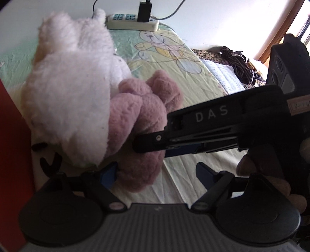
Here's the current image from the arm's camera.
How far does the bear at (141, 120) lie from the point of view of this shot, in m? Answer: 0.142 meters.
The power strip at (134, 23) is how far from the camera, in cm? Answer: 35.3 centimeters.
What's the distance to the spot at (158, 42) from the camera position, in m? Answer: 0.360 meters.
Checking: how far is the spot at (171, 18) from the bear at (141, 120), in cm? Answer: 56.1 centimeters.
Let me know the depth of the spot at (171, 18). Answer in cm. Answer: 47.1 centimeters.
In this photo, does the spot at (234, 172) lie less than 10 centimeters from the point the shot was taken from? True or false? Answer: False.
